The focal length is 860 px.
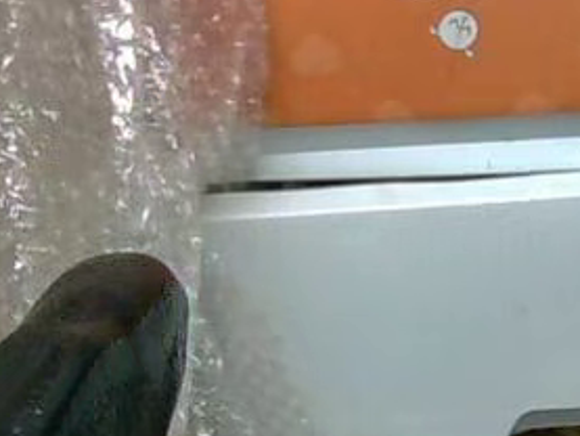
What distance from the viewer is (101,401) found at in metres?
0.07

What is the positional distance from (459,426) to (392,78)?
0.18 meters

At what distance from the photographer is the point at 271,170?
41.2 cm

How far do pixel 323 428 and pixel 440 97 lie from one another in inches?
7.18

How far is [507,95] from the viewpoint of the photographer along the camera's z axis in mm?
375

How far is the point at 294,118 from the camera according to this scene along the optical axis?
1.291 ft

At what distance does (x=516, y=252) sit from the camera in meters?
0.39

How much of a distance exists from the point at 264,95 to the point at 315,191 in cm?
5.0

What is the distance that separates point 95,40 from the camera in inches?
10.59

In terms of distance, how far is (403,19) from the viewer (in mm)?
366

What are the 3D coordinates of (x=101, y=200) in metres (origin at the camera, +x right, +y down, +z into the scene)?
(-0.054, -0.005, 0.259)

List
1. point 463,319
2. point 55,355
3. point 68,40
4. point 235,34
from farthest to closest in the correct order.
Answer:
point 463,319 > point 235,34 > point 68,40 > point 55,355

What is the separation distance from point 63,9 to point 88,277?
0.19 m

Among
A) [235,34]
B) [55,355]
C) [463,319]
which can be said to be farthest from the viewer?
[463,319]

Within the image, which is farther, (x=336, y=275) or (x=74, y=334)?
(x=336, y=275)

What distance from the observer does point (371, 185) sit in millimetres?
410

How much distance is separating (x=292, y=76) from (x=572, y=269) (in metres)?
0.16

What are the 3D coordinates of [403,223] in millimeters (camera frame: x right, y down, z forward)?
(52, 2, 391)

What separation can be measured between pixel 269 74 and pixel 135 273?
0.30 metres

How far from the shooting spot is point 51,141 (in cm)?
24.6

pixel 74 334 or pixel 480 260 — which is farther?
pixel 480 260

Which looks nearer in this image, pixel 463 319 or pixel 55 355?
pixel 55 355

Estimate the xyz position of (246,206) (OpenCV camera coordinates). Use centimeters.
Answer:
(-1.9, -0.5, 39.9)
